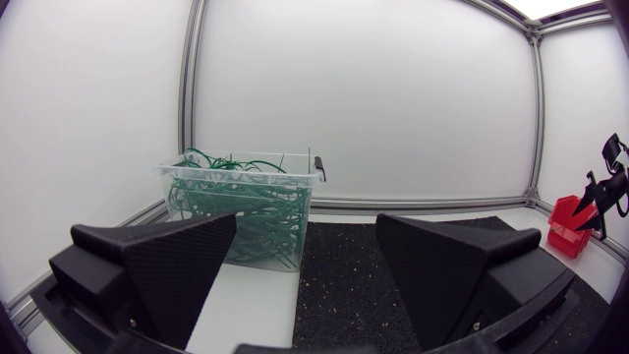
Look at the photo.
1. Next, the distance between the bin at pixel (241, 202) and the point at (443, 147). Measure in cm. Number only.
61.3
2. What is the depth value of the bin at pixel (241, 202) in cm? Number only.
31.3
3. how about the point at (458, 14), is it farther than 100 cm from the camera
No
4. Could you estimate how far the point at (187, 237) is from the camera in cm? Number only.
6.9
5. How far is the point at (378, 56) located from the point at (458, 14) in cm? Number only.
39.5
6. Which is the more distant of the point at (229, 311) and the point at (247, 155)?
point at (247, 155)
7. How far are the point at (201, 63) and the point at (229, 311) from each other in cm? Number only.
65.6
